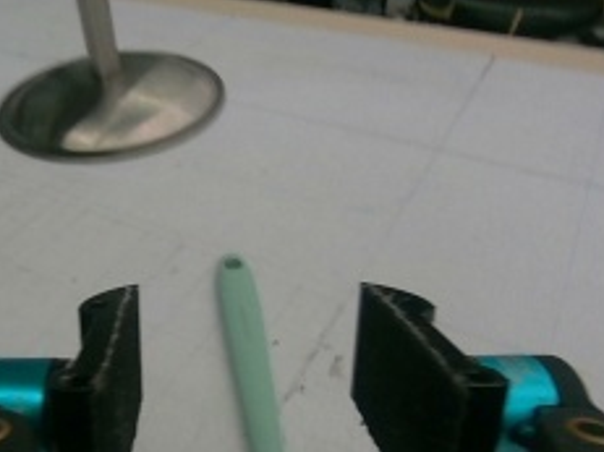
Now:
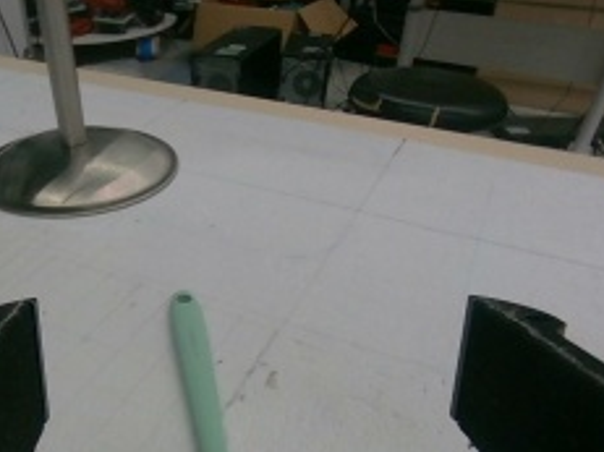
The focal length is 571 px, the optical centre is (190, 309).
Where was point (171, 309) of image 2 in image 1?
[218, 277]
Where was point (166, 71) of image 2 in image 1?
out of view
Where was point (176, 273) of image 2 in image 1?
[224, 230]
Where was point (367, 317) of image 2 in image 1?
[451, 287]
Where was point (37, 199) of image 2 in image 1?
[67, 142]
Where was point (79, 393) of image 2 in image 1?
hidden
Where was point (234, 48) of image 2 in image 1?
out of view
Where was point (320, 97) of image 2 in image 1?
[380, 3]
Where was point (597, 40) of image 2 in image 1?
out of view
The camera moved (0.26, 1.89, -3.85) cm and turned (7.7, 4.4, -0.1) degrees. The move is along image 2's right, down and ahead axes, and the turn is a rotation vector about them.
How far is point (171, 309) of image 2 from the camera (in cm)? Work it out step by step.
Match in image 1: (218, 277)
Lens distortion: small
With the camera's turn undone = (218, 277) rotated by (-7.7, -4.4, 0.1) degrees = (174, 354)
Disparity in y = 354 − 309 = 45 px
Pixels from centre = 354 − 309 = 45 px
Depth = (focal length × move down − pixels from centre × move ahead) / disparity = (571 × 1.89 − 45 × (-3.85)) / 45 = (1079.19 − (-173.25)) / 45 = 1252.44 / 45 = 27.8 cm
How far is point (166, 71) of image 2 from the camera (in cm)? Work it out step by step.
Match in image 1: out of view, so can't triangulate
Estimated depth ≈ 288.1 cm
